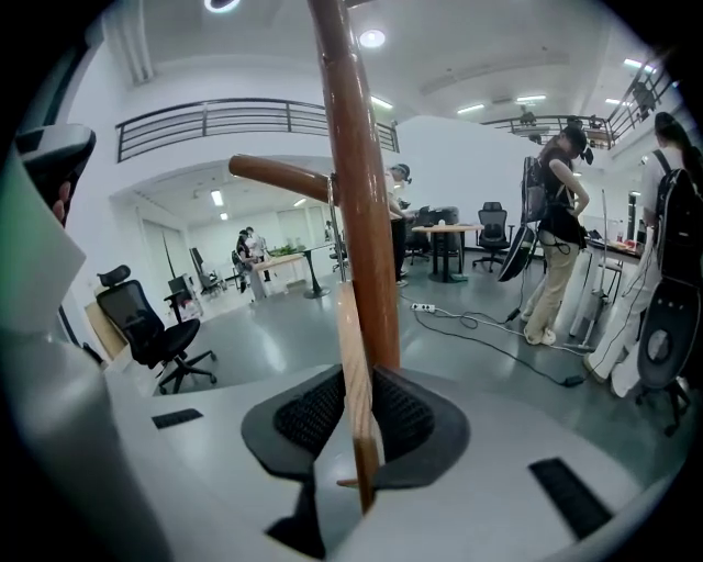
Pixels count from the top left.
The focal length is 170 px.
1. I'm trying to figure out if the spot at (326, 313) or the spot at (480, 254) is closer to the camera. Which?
spot at (326, 313)
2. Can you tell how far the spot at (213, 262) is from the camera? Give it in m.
5.1
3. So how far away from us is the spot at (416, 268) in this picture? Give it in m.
3.1
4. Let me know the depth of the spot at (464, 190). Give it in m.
3.2
